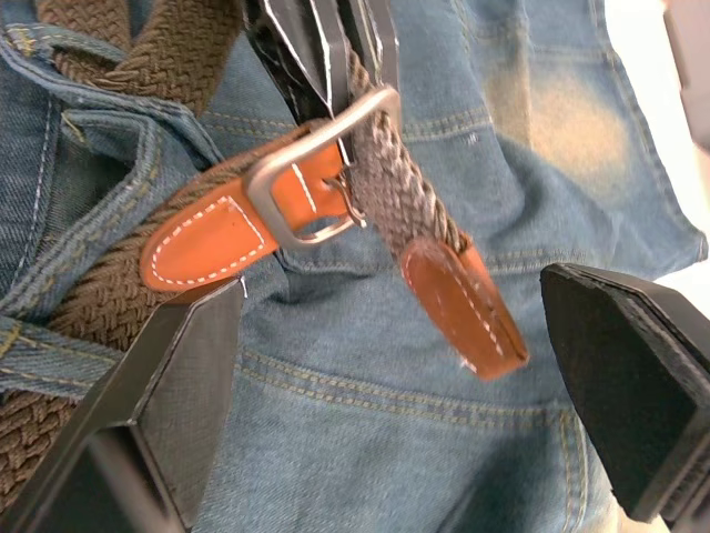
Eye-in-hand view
The range from the camera to the buckle at column 316, row 168 is 113mm.
The distance separating the braided belt at column 99, row 305 and the spot at pixel column 381, row 493 is roughly 115mm.
The distance from the camera to the braided belt at column 99, row 305 is 100mm.
The distance from the spot at pixel column 88, row 159 to the buckle at column 316, row 168 is 78mm.
